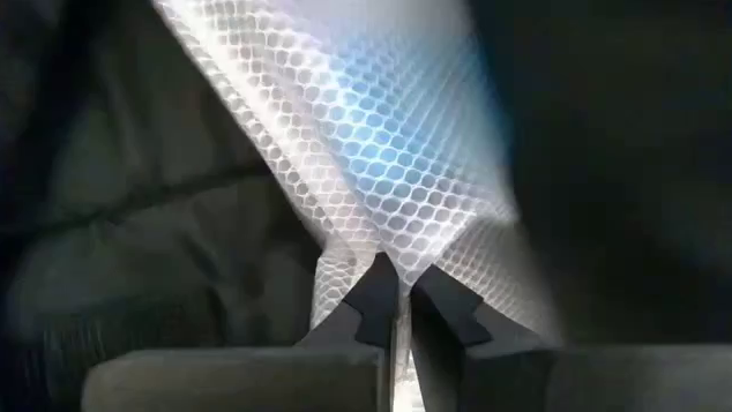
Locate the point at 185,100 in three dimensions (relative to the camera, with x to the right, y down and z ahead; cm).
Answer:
(-7.8, -4.5, 16.1)

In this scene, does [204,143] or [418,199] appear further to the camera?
[204,143]

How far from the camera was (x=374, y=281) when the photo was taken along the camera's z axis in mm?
84

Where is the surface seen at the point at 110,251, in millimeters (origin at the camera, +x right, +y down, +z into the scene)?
(-101, 18, 146)

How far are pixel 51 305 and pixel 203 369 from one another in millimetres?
147

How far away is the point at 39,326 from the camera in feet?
0.447

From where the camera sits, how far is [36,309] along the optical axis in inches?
5.37

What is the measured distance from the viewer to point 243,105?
128mm

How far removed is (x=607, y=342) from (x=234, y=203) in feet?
0.581

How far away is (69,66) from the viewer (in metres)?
0.149

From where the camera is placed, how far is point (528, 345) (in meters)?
0.057

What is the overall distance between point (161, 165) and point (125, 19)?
64mm

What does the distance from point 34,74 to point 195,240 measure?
0.088 metres

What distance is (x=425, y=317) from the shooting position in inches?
3.05

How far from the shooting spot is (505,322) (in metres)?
0.065

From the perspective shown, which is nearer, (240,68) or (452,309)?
(452,309)

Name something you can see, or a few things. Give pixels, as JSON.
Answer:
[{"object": "narrow point", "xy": [368, 256]}]

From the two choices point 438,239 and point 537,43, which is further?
point 537,43
